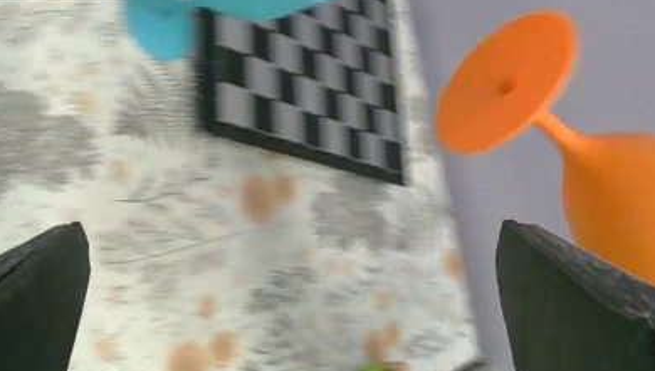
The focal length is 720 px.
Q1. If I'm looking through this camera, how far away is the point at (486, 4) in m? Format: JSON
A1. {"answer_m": 0.950}

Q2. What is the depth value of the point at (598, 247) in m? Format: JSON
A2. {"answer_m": 0.345}

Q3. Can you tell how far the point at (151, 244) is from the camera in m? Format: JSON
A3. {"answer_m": 0.561}

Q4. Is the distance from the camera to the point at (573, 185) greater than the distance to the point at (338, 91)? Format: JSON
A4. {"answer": false}

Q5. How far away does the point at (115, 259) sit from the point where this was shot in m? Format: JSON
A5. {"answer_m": 0.532}

